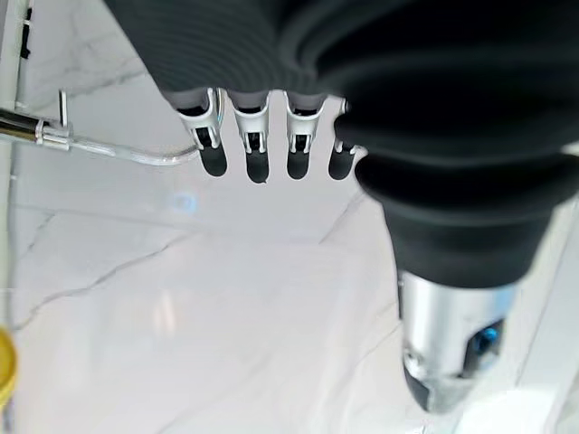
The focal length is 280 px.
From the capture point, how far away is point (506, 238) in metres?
0.064

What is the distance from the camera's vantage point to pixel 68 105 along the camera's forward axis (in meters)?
0.475

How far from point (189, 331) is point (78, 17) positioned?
0.630 m

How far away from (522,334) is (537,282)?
18.0 cm

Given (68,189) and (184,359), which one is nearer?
(68,189)

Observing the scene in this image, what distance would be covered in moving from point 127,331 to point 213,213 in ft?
1.030

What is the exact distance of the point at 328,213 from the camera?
2.441ft

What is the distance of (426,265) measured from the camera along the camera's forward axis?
76 mm

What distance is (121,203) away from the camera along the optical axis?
54.6cm

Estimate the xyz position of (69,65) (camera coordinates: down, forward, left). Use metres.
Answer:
(-0.276, 0.462, 0.374)

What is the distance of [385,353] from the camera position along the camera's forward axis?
39.33 inches

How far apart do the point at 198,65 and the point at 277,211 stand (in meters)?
0.614

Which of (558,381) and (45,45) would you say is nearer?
(45,45)

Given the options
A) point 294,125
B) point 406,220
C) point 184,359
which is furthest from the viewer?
point 184,359

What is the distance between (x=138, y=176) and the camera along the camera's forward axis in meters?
0.547

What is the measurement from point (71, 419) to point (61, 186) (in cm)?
50.9

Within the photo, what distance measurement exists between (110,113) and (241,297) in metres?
0.466

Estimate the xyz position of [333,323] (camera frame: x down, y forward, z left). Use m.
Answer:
(0.273, 0.853, -0.112)

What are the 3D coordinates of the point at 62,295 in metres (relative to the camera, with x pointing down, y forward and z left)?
(0.120, 0.544, 0.450)

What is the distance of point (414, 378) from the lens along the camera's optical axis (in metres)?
0.114

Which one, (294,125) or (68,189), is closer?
(294,125)

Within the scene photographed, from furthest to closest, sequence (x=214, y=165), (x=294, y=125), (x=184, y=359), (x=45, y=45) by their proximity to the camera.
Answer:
(x=184, y=359) > (x=45, y=45) > (x=214, y=165) > (x=294, y=125)

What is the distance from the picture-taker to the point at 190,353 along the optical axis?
68.7 centimetres
